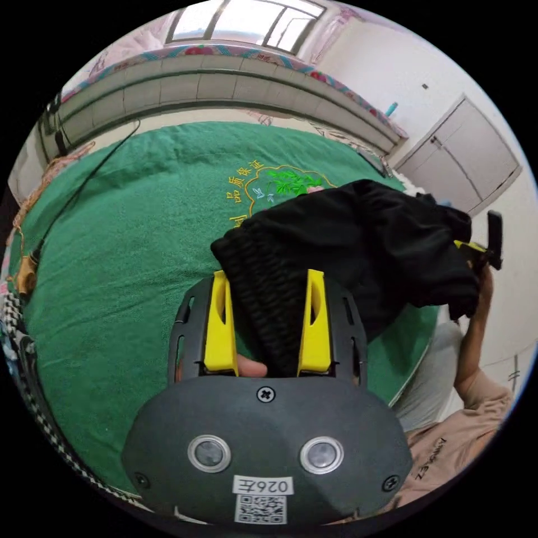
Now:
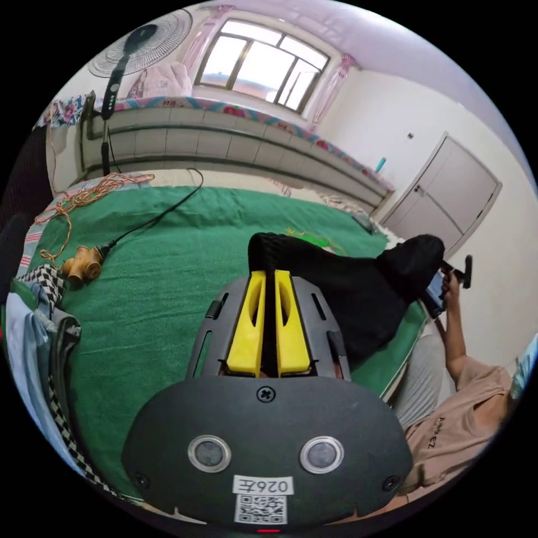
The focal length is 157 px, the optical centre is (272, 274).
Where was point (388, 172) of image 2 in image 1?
[400, 118]
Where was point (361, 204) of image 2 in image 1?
[370, 146]
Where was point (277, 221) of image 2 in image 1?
[237, 152]
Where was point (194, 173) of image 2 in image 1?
[138, 122]
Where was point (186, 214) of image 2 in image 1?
[106, 176]
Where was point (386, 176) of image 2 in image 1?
[398, 122]
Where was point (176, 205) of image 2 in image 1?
[97, 168]
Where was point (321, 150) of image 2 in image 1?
[317, 82]
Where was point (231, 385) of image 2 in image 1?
on the gripper
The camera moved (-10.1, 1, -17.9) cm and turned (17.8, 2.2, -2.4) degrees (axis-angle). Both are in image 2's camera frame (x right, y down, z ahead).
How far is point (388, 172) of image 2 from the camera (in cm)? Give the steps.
Match in image 1: (400, 118)
Lens distortion: too large to triangulate
Estimated depth: about 186.8 cm
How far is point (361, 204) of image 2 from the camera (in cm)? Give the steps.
Match in image 1: (370, 146)
Lens distortion: too large to triangulate
Estimated depth: about 204.6 cm
